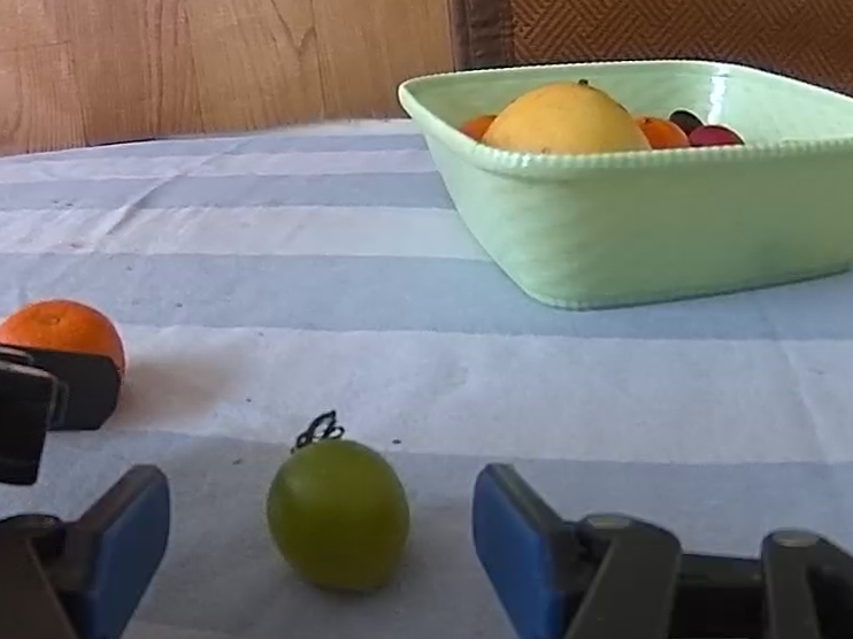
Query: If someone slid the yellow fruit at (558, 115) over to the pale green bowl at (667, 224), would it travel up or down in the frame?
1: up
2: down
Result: 2
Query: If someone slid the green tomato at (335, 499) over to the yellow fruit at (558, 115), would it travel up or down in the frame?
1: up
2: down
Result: 1
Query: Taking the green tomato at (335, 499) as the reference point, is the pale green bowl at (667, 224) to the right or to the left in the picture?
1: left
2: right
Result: 2
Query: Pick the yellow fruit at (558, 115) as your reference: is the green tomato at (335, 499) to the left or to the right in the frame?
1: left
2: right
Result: 1
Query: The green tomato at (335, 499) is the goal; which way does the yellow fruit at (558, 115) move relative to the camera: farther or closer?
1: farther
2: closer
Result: 2
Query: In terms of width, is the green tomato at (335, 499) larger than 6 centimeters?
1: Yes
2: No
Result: 2
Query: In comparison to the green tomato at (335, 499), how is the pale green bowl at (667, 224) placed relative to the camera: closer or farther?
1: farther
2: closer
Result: 1
